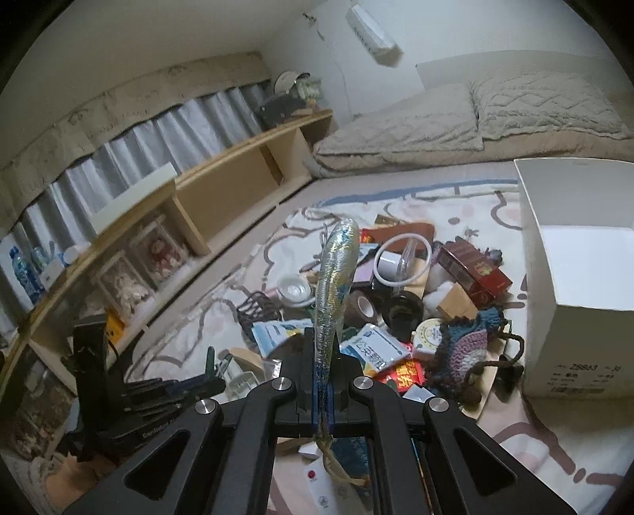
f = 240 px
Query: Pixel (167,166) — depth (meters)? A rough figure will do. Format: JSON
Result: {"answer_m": 0.58}
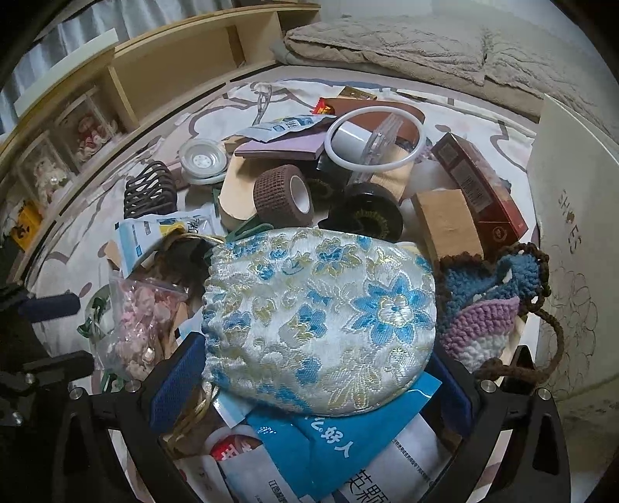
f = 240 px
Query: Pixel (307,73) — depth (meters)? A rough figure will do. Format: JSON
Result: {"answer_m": 0.57}
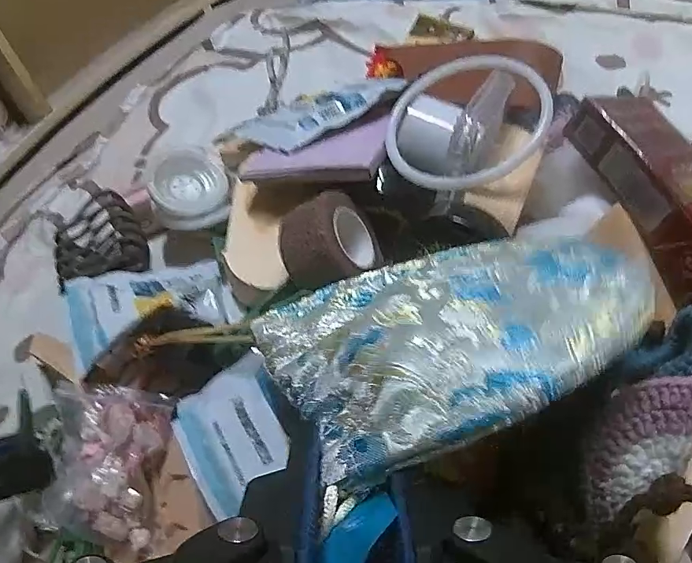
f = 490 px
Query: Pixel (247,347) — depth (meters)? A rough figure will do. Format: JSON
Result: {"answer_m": 0.20}
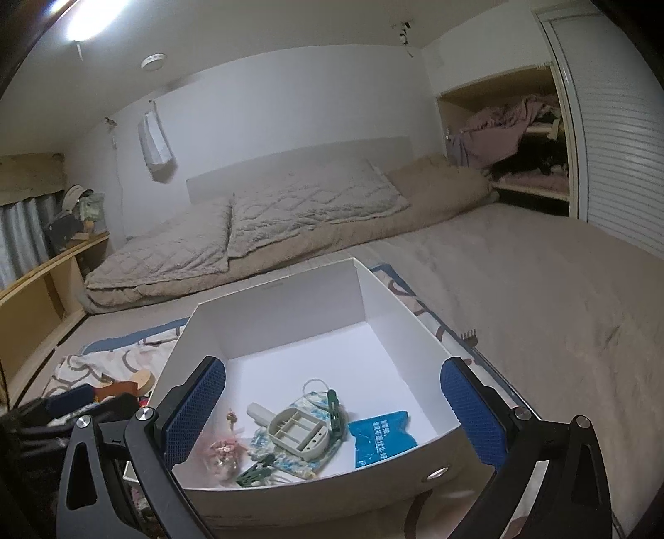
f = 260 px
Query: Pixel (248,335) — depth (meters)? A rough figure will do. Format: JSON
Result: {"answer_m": 0.40}
